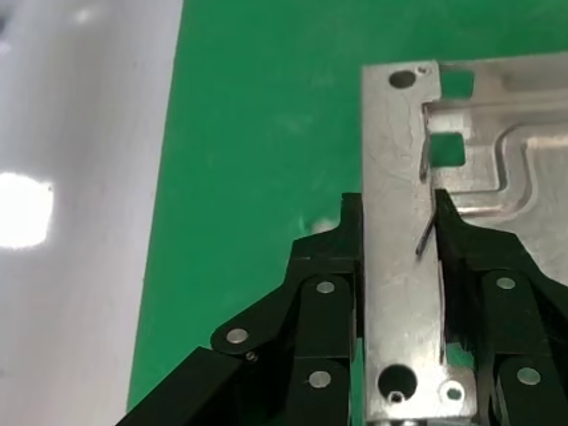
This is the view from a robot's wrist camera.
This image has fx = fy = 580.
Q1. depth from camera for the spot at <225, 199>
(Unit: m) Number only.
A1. 0.247

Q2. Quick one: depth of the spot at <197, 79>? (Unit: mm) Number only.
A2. 276

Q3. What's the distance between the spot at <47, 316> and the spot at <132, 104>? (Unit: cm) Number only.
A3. 15.5

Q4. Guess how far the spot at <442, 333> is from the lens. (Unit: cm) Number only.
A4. 13.1

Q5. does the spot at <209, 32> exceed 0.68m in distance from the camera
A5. no

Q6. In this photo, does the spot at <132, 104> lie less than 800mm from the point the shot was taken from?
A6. yes

